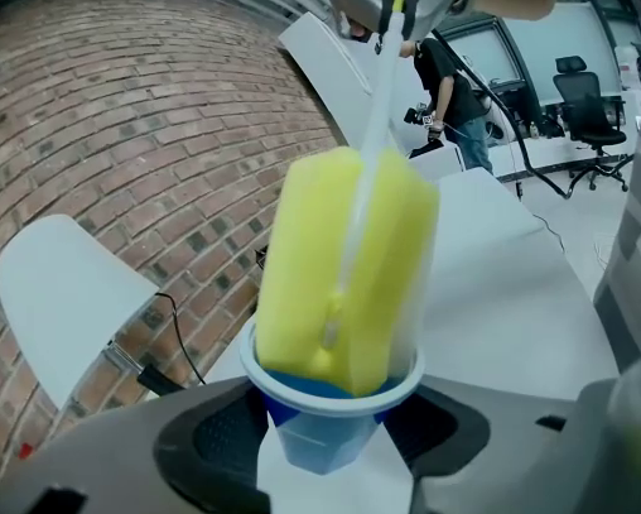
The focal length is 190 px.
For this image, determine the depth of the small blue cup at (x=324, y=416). 1.6 inches, roughly.
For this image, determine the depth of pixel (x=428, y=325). 7.7 inches, roughly.
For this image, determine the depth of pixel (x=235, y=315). 17.6 inches, roughly.
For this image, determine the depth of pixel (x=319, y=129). 41.4 inches, roughly.
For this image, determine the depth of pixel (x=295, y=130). 33.7 inches, roughly.
